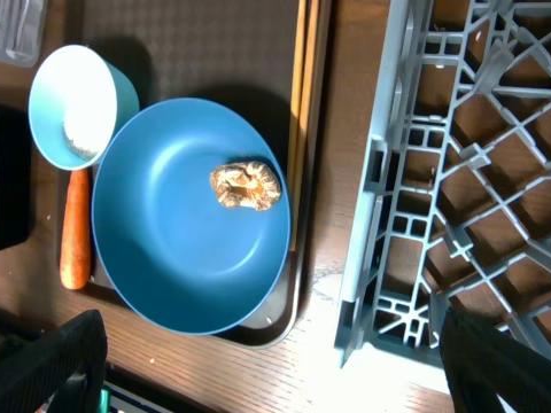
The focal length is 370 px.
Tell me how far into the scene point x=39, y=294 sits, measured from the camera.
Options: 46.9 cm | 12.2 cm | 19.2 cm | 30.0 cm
46.9 cm
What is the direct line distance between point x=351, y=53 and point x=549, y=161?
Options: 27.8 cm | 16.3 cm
16.3 cm
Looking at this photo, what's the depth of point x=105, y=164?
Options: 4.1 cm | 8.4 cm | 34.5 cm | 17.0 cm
34.5 cm
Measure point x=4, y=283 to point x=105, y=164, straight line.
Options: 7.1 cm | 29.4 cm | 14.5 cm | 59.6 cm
29.4 cm
